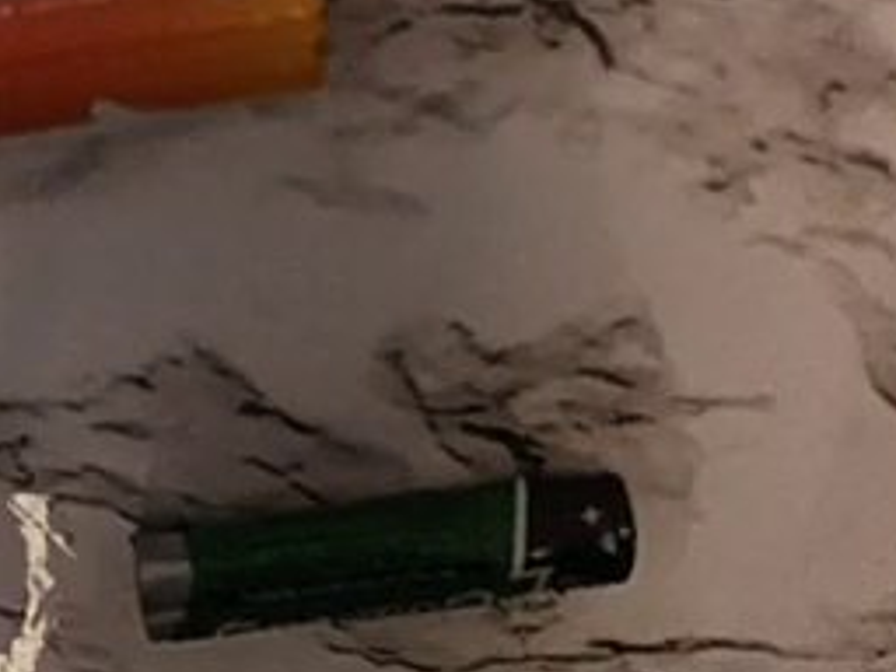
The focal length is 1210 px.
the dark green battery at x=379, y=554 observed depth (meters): 0.10
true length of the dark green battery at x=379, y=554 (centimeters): 4
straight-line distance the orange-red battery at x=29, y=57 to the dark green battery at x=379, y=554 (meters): 0.05
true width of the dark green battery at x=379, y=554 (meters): 0.01
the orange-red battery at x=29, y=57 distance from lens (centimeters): 8
